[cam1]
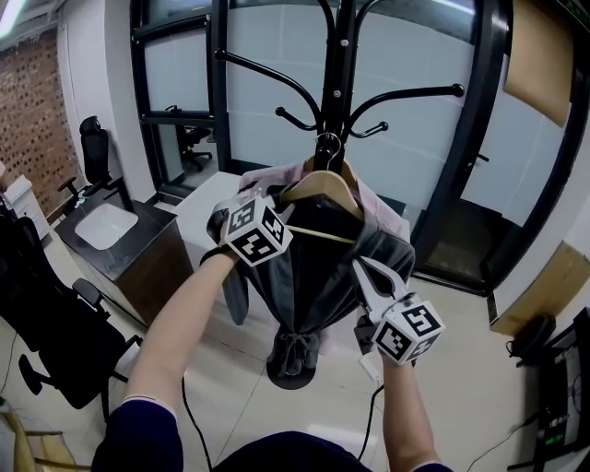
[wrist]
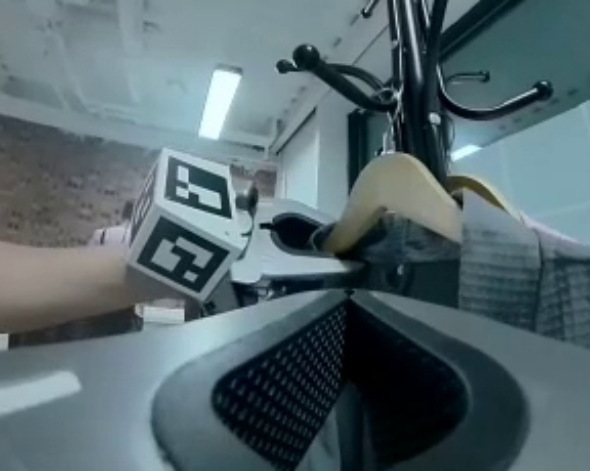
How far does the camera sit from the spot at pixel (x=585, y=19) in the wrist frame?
That's 0.74 meters.

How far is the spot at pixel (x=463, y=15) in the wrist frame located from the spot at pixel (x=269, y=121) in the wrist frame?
Just about 2.41 meters.

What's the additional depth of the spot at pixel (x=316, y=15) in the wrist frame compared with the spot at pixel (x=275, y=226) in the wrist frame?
Depth difference is 1.46 meters.

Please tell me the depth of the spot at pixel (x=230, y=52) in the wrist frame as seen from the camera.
It's about 2.22 meters away.

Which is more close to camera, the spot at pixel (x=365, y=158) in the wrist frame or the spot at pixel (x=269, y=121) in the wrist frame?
I'd say the spot at pixel (x=365, y=158) in the wrist frame.

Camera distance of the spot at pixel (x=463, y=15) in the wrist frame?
Roughly 1.32 meters.

